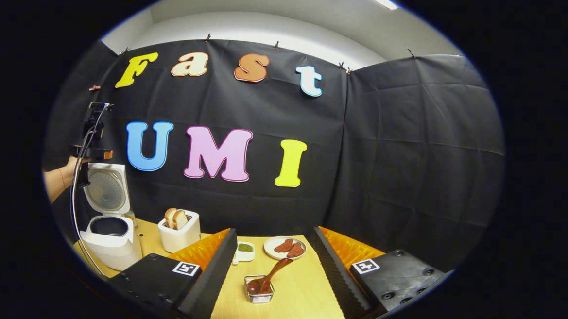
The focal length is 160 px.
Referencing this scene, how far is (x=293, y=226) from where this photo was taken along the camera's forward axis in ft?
2.895

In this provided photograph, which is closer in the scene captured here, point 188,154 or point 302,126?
point 188,154

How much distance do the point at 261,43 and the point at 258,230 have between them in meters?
1.449

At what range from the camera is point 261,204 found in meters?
0.814

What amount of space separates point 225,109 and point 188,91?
0.265 m

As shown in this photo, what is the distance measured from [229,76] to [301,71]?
0.513 metres

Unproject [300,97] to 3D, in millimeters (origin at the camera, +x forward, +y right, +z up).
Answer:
(920, 111, 451)

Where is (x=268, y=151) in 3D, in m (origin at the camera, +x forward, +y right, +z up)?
(0.829, -0.083, 0.050)

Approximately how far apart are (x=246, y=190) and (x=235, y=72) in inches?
31.01

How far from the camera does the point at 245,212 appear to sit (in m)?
0.788

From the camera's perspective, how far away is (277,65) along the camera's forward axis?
0.871 meters

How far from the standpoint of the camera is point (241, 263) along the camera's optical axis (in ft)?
1.527

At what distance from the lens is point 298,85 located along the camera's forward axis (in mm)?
921

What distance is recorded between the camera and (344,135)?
3.421ft

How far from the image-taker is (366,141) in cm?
89.2

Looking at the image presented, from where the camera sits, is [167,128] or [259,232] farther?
[259,232]

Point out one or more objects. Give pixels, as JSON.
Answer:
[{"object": "rice cooker", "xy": [106, 220]}, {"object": "table", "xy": [297, 293]}]
